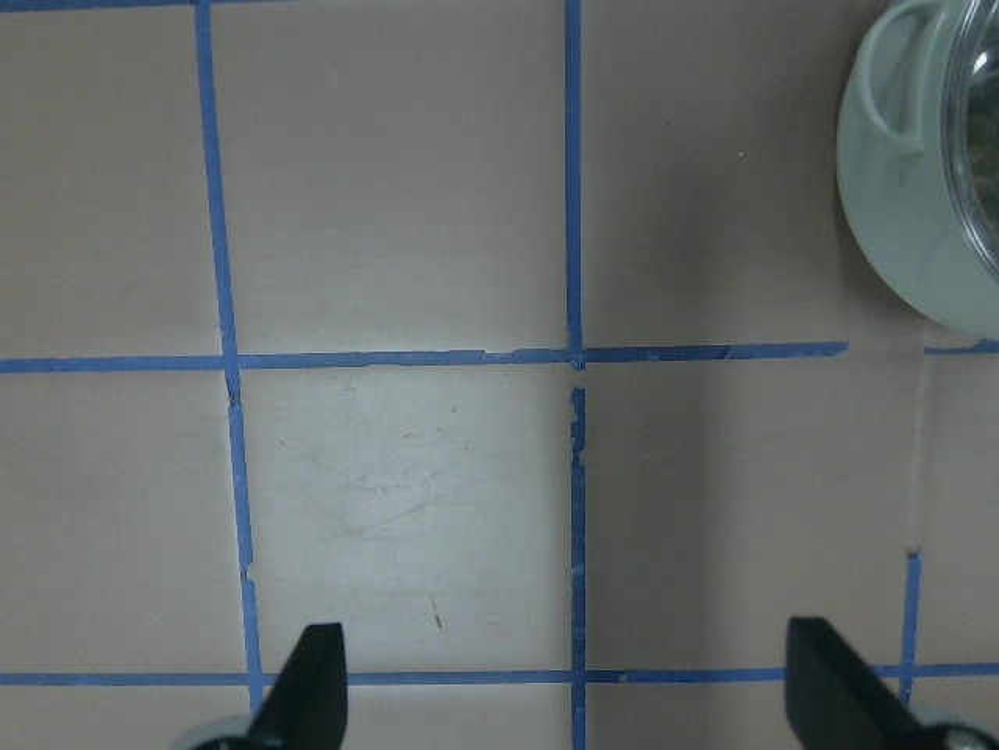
**How far is the lid from where the fingertips are, in inches?**
13.7

